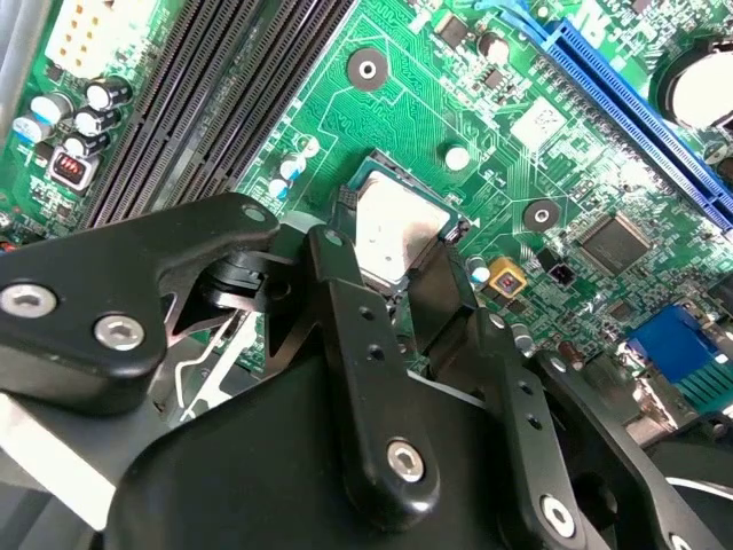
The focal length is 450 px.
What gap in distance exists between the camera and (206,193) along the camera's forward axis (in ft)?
0.483

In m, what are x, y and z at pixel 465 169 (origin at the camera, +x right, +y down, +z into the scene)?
(0.033, -0.034, 0.146)

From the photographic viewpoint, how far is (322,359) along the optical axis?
0.084 meters

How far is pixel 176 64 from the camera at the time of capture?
0.416 feet

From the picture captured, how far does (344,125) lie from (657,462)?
0.463 ft

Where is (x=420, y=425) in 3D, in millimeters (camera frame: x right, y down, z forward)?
(9, 25, 72)

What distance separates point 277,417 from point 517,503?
39mm

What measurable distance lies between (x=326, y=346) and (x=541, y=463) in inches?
1.69

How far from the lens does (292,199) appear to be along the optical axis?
0.154m

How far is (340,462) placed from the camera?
6.7 cm

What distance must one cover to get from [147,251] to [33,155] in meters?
0.100

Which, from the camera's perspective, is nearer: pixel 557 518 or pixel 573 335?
pixel 557 518

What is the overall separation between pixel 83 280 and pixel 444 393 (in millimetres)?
68

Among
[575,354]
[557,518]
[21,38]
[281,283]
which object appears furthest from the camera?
[575,354]

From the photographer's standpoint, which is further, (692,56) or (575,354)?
(575,354)

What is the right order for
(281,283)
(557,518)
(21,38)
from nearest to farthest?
(557,518) → (281,283) → (21,38)

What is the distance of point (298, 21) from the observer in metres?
0.120

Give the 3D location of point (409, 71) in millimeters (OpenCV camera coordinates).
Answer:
(13, -59, 131)

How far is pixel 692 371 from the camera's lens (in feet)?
0.499

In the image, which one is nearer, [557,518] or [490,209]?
[557,518]

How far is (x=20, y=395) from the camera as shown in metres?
0.061

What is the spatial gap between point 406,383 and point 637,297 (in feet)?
0.435

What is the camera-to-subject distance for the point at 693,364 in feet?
0.502
